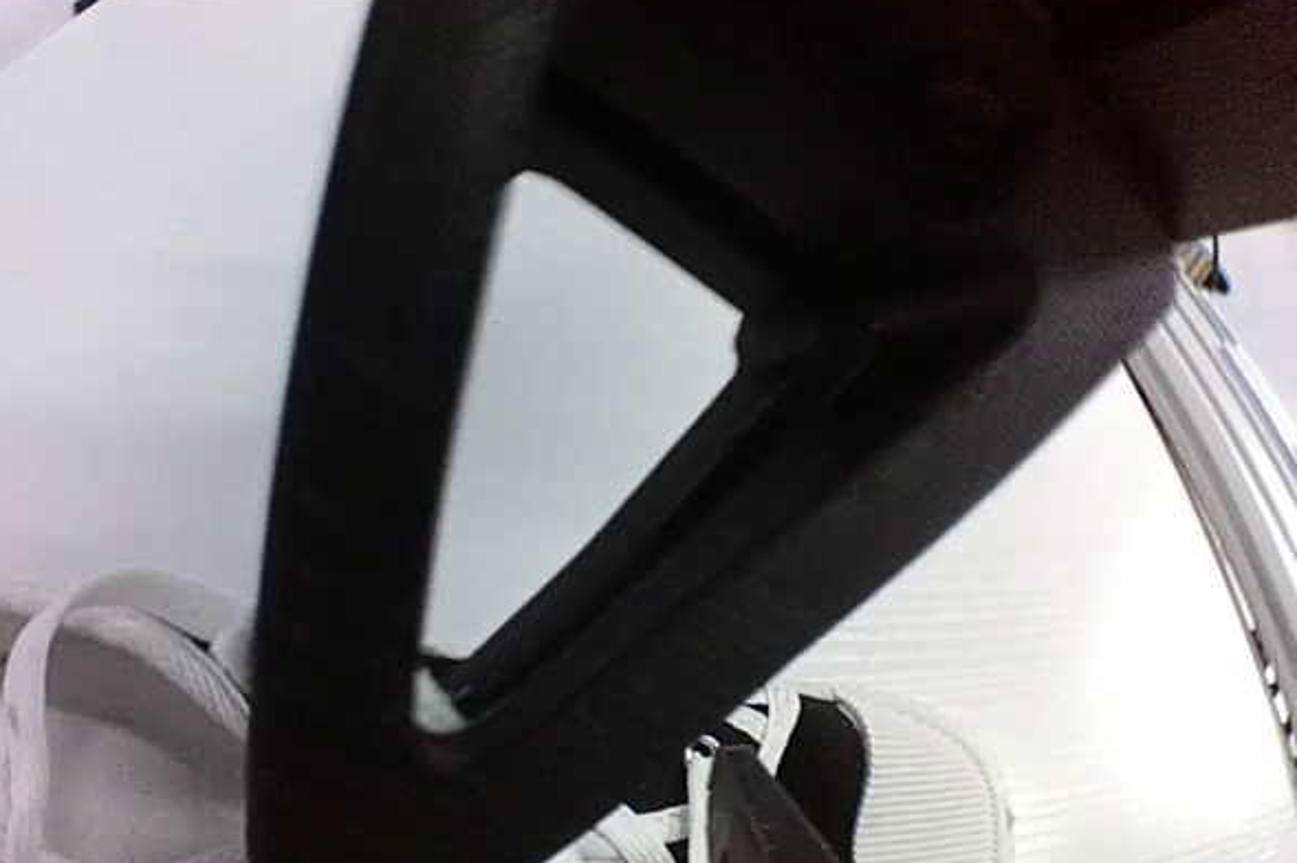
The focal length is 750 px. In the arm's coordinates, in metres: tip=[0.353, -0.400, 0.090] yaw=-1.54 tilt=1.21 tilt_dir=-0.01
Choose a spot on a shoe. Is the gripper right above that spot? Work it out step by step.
Shoe: at (67, 729)
Going straight down, the gripper lands at: (569, 786)
Error right in the image: about -0.102 m
Error up in the image: about 0.008 m
Image right, in the arm's axes = (cos(yaw), sin(yaw)) = (cos(-1.54), sin(-1.54)) = (0.031, -1.000)
Image up, in the arm's axes = (-sin(yaw), cos(yaw)) = (1.000, 0.031)
Move = error right * image right + error up * image up = -0.102 * (0.031, -1.000) + 0.008 * (1.000, 0.031) = (0.005, 0.102) m
New position = tip + move = (0.353, -0.400) + (0.005, 0.102) = (0.358, -0.298) m
Distance to move = sqrt(0.005^2 + 0.102^2) = 0.102 m
Lined up (within 0.02 m)? 0.102 >= 0.02, so no
